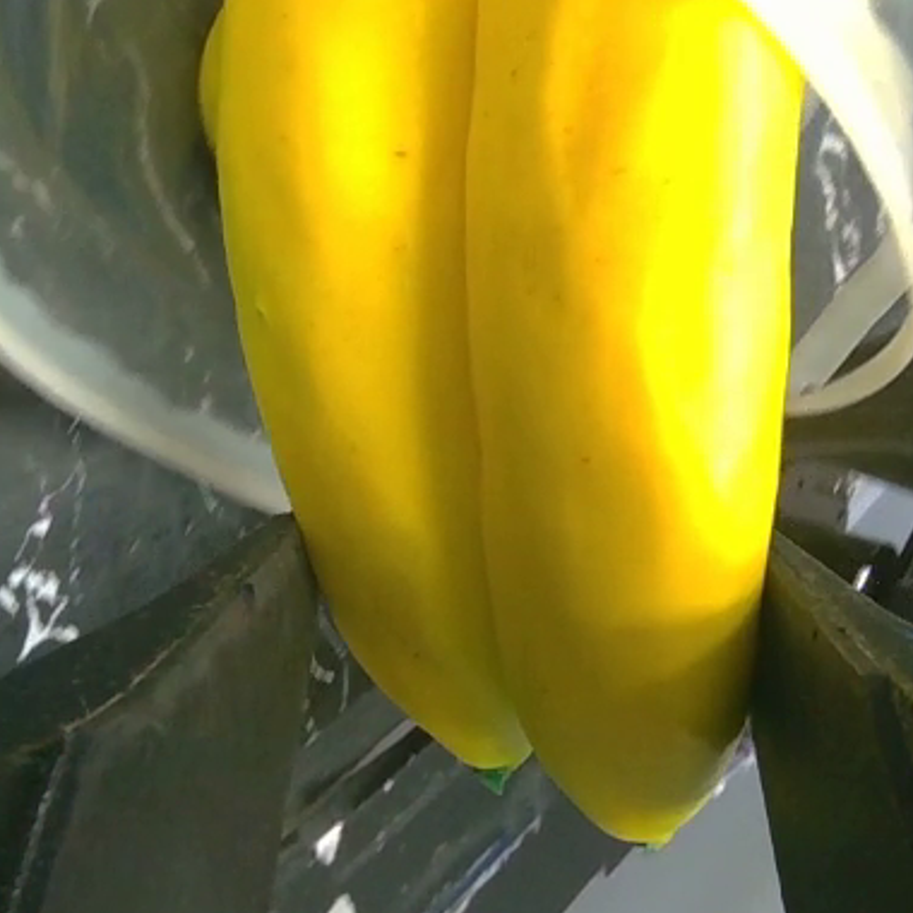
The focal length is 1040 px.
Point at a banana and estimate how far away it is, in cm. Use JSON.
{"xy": [633, 133], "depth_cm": 9.9}
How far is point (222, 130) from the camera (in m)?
0.12
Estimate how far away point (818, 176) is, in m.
0.46
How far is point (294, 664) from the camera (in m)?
0.13
